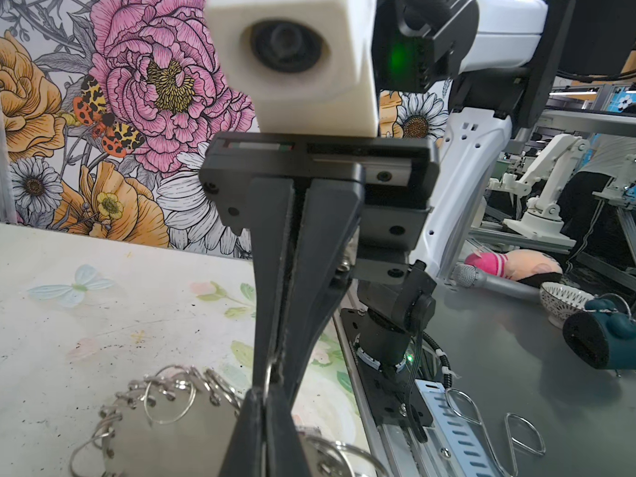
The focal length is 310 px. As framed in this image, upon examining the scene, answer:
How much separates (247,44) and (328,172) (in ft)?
0.20

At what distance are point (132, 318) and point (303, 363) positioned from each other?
1.324ft

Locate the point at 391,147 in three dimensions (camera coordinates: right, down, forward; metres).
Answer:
(0.028, -0.035, 0.132)

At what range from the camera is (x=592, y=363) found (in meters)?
0.59

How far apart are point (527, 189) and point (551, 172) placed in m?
0.09

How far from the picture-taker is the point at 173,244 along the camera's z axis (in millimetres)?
689

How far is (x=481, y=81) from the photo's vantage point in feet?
1.25

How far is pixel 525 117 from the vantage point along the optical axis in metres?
0.40

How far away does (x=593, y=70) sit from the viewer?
2.287 feet

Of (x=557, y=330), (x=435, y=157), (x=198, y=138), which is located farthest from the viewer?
(x=557, y=330)

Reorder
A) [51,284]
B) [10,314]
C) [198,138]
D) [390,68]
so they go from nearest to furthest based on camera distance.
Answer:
[390,68], [10,314], [51,284], [198,138]

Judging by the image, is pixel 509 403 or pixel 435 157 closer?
pixel 435 157

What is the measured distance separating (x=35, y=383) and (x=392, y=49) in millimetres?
441

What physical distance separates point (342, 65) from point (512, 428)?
488mm

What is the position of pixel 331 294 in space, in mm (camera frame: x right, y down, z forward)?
(5, 24, 148)

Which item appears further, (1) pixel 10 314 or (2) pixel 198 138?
(2) pixel 198 138

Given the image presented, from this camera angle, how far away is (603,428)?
47.2 centimetres

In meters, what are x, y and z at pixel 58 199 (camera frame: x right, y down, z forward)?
(-0.585, -0.083, 0.608)

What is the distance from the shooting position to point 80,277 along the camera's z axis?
45.6 cm

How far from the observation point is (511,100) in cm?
38.9

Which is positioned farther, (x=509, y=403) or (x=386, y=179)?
(x=509, y=403)

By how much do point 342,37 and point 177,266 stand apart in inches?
22.41

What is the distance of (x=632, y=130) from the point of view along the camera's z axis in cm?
78.2
